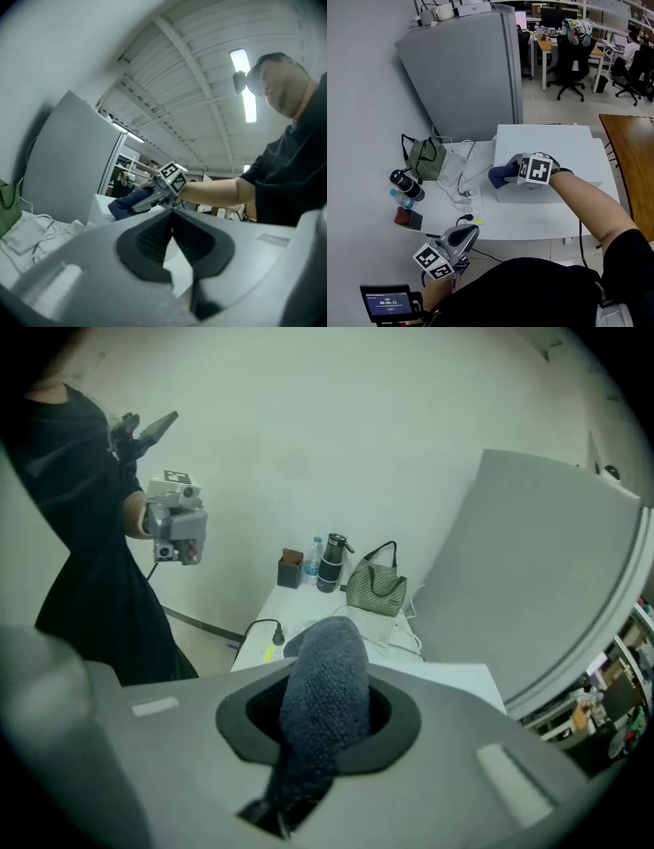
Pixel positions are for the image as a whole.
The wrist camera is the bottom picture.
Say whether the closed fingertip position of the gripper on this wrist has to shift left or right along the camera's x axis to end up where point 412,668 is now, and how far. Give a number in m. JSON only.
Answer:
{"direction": "right", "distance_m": 0.120}

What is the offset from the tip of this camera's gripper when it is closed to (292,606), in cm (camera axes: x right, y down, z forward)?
(-11.8, 3.3, 46.3)

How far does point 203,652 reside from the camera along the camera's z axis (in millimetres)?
1037

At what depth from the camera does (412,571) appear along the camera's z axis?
0.675 metres

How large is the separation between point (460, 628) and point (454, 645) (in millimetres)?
62

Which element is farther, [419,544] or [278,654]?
[419,544]

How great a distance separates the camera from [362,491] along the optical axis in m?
0.523

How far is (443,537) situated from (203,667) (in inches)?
69.41

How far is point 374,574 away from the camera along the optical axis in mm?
569

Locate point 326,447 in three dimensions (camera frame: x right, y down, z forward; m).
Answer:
(0.002, -0.492, 0.448)

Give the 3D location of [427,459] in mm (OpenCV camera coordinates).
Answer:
(384, -469, 424)

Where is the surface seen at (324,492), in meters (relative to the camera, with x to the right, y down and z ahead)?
(-0.006, -0.351, 0.540)

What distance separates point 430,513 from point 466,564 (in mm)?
264

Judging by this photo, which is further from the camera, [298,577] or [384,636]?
[298,577]

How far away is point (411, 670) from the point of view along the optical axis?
16.6 cm

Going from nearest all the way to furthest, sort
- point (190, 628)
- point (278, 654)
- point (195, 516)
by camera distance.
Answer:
point (195, 516)
point (278, 654)
point (190, 628)

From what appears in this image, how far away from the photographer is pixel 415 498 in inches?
20.11

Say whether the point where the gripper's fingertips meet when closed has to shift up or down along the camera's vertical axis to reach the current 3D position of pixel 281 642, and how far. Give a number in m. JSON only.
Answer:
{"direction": "down", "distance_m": 0.110}

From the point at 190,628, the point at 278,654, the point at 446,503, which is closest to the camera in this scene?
the point at 278,654

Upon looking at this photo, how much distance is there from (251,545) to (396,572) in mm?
697

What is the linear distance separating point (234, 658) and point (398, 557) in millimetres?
1355

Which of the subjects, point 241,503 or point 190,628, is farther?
point 190,628

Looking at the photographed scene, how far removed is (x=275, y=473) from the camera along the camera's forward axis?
1.662ft

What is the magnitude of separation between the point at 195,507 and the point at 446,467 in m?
0.802

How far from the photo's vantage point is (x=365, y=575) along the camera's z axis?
58.2 centimetres

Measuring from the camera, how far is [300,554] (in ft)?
2.120

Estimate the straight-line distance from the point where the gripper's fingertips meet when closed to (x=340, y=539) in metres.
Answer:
0.508
